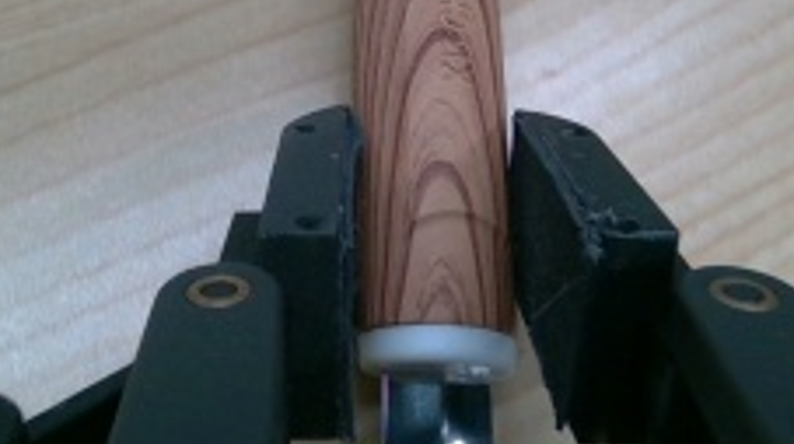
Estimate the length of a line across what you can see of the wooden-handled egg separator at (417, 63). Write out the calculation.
Actual size ~ 1.8 cm
Endpoints: (357, 65), (497, 61)
Size in the image = sqrt((497 - 357)**2 + (65 - 61)**2) = 140 px
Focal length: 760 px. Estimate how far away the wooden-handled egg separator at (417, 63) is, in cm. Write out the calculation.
Depth = focal length * actual size / size in the image = 760 * 1.8 / 140 = 9.8 cm
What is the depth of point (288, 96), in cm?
12.0
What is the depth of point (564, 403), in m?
0.076
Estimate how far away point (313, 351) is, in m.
0.075
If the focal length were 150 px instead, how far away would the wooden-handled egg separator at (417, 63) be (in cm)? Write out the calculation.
Depth = focal length * actual size / size in the image = 150 * 1.8 / 140 = 1.9 cm
